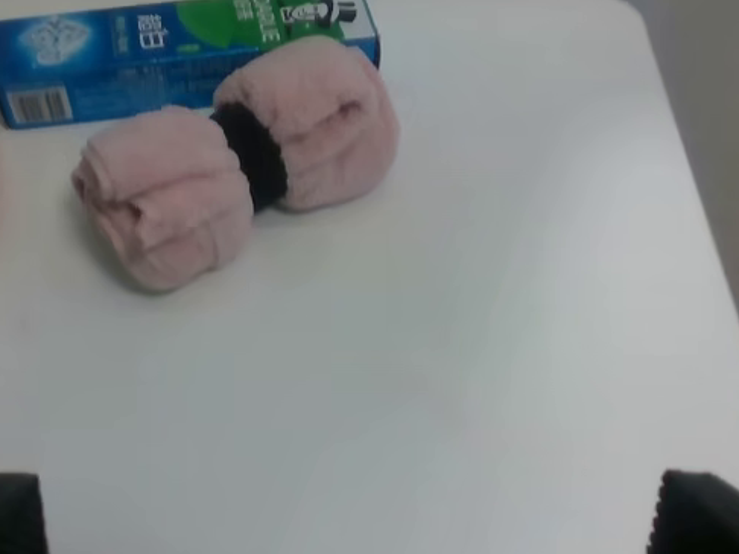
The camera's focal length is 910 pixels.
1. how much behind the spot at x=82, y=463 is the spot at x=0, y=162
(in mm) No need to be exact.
130
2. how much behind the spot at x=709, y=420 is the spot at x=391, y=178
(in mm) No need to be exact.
103
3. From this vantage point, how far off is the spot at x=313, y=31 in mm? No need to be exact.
597
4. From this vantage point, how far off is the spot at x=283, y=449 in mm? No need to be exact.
452
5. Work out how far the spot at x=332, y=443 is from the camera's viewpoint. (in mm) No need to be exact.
456
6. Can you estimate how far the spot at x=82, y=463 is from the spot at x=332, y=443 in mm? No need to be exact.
123
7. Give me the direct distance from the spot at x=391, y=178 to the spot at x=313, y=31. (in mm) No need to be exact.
110
